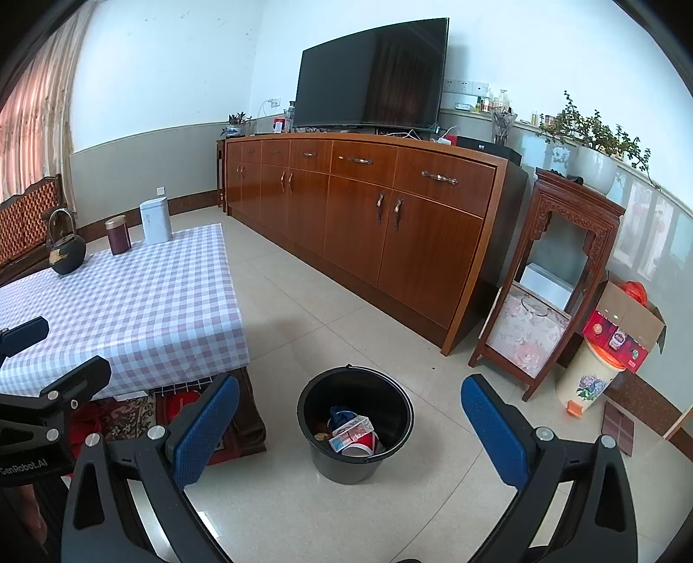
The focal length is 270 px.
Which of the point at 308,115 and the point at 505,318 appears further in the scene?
the point at 308,115

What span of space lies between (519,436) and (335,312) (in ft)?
3.696

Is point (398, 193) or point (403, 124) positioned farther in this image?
point (403, 124)

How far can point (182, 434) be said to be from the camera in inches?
2.46

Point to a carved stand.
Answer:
[598, 229]

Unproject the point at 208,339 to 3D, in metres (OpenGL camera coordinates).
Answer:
(-0.214, -0.062, -0.361)

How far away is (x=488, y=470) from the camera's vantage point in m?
0.582

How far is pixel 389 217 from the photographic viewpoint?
39.54 inches

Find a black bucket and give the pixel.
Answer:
[347,466]

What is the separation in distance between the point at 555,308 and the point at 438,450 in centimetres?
65.1

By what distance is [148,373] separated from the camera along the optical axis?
0.325 m

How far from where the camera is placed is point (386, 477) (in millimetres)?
580

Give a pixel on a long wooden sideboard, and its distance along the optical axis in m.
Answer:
(368, 217), 1.080 m

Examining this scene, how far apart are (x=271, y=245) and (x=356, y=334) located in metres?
1.016

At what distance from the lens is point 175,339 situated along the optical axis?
1.098 ft

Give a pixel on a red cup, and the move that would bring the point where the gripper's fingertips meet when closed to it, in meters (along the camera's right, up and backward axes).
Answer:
(367, 445), offset (0.038, -0.294, -0.403)

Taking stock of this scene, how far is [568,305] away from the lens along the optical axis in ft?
2.491

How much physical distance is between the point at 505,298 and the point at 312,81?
1.773 m

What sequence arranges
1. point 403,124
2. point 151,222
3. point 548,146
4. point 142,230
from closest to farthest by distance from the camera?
point 151,222, point 548,146, point 403,124, point 142,230

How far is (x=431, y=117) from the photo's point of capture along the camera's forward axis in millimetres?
953

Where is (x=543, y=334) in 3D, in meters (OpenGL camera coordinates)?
(0.659, -0.123, -0.723)
